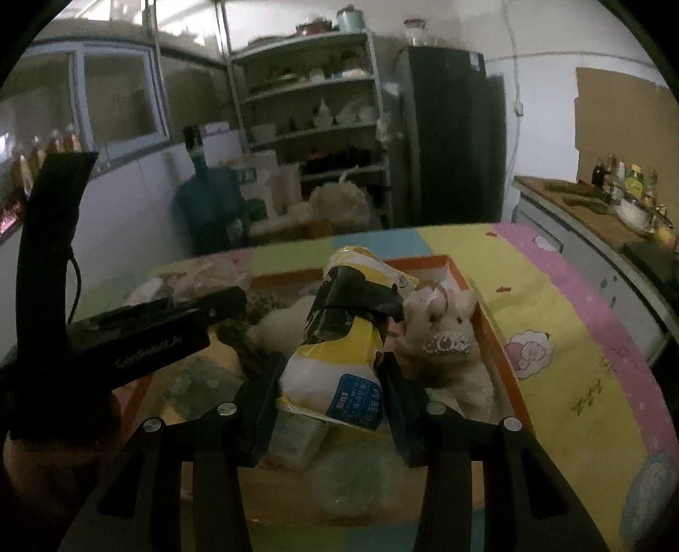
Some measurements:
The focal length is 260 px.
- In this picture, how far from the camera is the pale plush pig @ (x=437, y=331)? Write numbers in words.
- Sixteen centimetres.
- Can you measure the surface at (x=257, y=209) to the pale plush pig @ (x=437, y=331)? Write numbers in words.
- One hundred seventeen centimetres.
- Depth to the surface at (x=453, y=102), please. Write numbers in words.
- One hundred twenty-five centimetres.
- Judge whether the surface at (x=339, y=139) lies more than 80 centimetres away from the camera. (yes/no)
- Yes.
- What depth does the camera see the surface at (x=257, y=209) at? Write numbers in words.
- One hundred sixteen centimetres.
